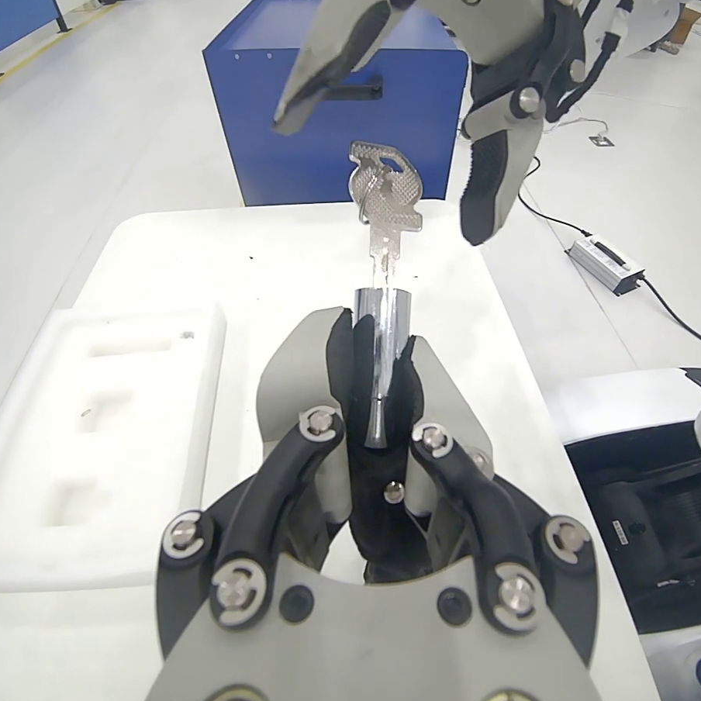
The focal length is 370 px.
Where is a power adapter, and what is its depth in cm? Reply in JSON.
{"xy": [604, 261], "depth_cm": 139.9}
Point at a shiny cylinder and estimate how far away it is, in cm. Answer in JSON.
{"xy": [387, 307], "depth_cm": 12.0}
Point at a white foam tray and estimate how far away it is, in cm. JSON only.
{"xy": [94, 452], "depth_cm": 33.9}
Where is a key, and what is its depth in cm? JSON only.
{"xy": [384, 184], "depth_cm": 14.2}
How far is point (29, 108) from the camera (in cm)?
238.4
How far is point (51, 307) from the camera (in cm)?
127.5
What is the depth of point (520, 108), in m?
0.137
